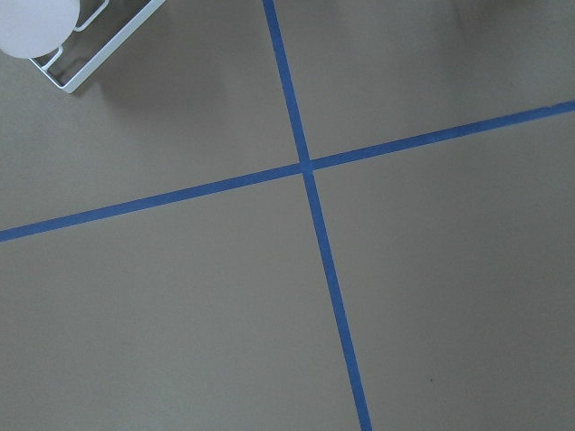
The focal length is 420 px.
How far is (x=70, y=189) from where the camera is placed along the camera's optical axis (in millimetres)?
398

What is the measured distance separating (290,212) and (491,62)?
234 mm

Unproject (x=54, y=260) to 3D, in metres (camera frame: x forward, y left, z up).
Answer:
(0.396, 0.219, -0.042)

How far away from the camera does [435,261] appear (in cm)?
38.8

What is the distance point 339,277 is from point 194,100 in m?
0.215

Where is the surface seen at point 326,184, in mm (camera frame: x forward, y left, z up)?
(393, -36, 29)

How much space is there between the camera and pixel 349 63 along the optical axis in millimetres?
397

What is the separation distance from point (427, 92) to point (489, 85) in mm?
58

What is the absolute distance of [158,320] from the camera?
1.285ft

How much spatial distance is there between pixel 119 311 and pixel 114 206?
98 mm

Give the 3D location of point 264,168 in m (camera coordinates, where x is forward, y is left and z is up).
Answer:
(0.395, 0.021, 0.044)

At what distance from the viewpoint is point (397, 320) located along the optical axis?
0.387 metres

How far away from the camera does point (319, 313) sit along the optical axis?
1.275 feet

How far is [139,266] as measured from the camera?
0.394 m

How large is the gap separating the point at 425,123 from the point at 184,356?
1.021 feet

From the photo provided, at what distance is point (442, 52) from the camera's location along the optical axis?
0.395 meters

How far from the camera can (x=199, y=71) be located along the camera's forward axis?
1.311ft

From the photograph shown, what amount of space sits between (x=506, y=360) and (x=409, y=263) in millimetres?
124
